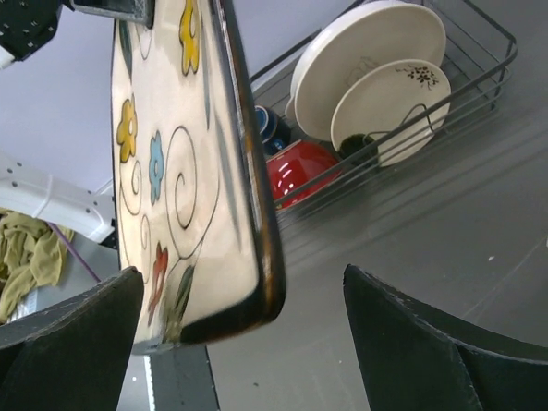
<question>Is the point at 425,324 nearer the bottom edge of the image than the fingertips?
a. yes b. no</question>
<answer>a</answer>
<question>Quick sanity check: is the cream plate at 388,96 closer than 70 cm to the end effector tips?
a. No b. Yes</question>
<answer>b</answer>
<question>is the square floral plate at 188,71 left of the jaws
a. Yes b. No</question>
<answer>a</answer>
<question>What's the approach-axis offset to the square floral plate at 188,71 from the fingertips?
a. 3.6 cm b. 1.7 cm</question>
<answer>a</answer>
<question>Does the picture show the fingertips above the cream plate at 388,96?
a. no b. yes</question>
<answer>a</answer>
